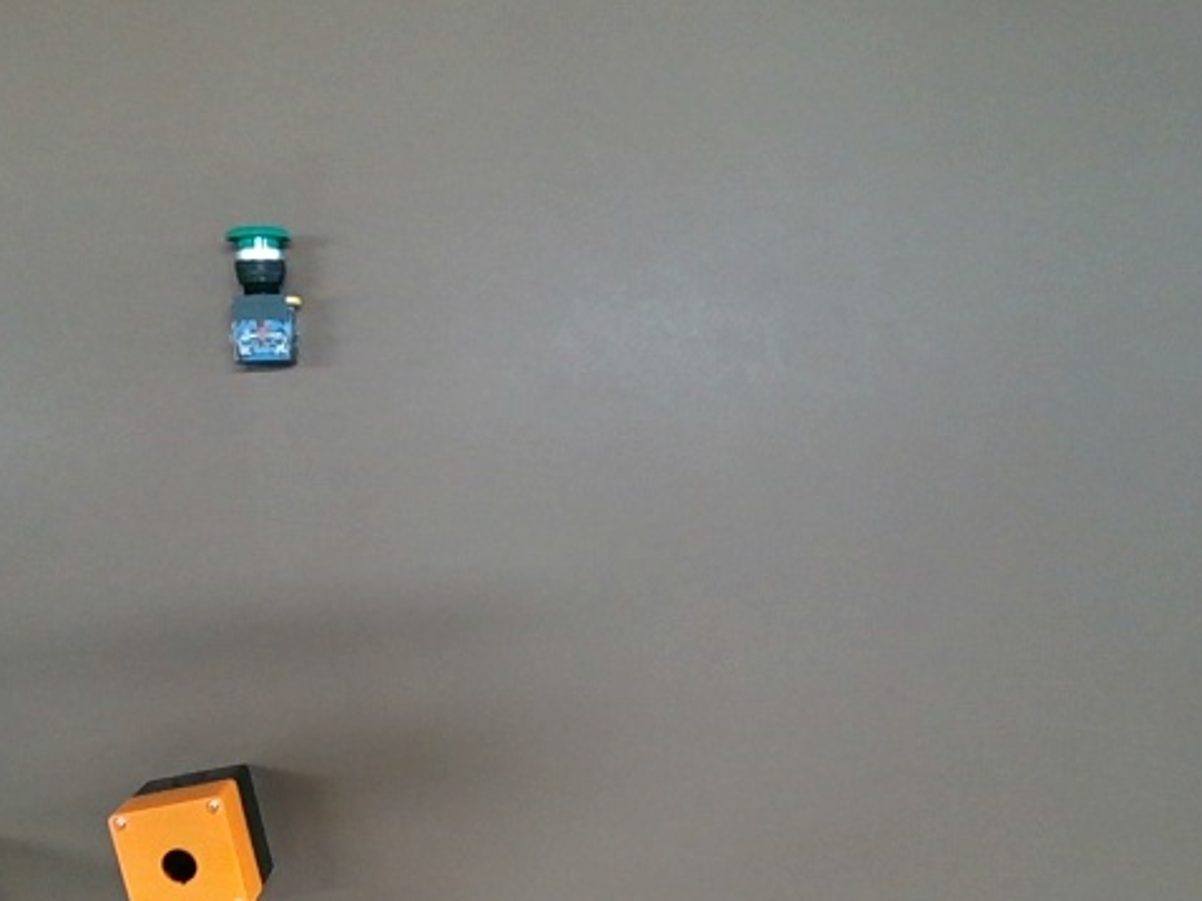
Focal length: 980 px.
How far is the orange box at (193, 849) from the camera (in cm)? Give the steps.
Actual span ≈ 8.8 cm
Opposite edges: (120, 867), (262, 833)
Apparent span = √((262 - 120)² + (867 - 833)²) = 146 px
Depth = focal length · actual span / apparent span = 980 · 8.8 / 146 = 59.1 cm
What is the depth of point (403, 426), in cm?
61.5
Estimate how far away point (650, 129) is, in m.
0.58
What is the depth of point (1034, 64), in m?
0.57
